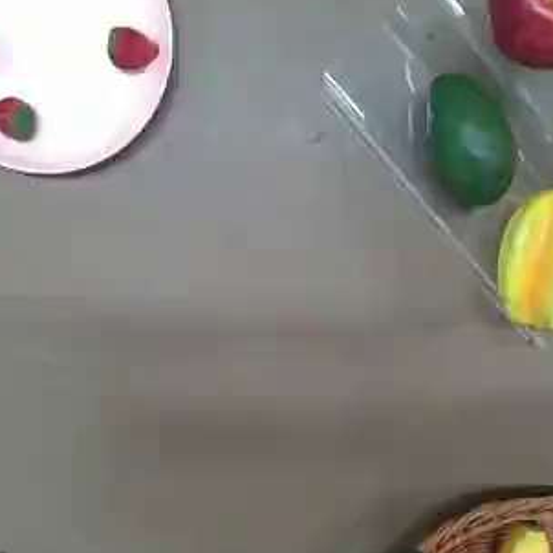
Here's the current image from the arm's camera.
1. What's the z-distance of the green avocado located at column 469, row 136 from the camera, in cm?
48.9 centimetres
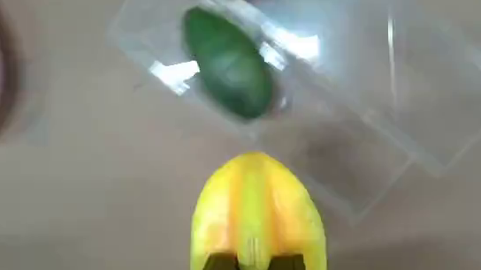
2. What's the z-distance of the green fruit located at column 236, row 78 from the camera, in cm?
24.7 centimetres
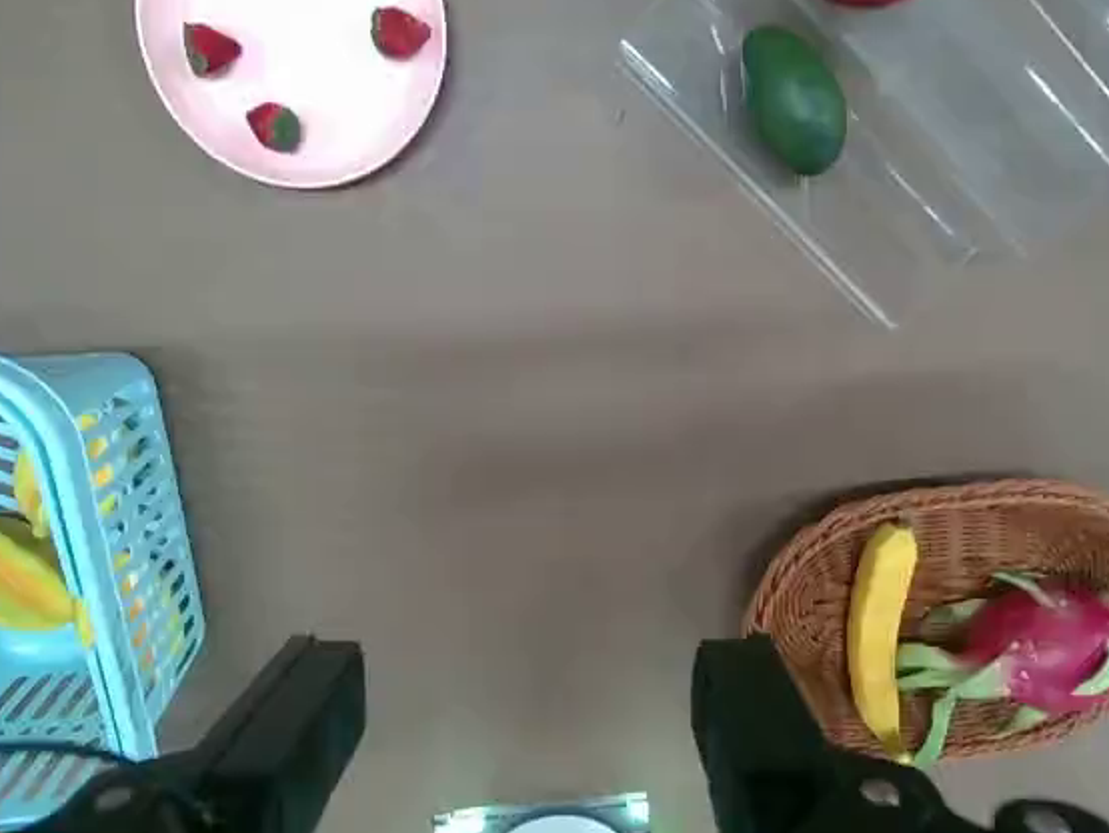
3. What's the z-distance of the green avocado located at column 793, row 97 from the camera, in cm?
47.1 centimetres
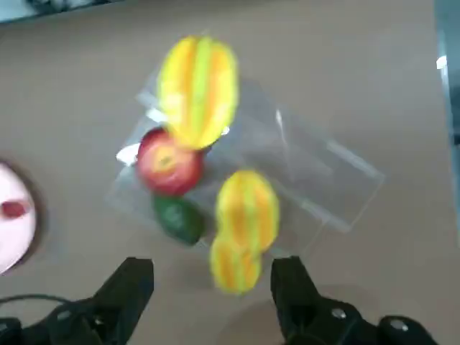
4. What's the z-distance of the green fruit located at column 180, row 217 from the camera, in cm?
38.0 centimetres
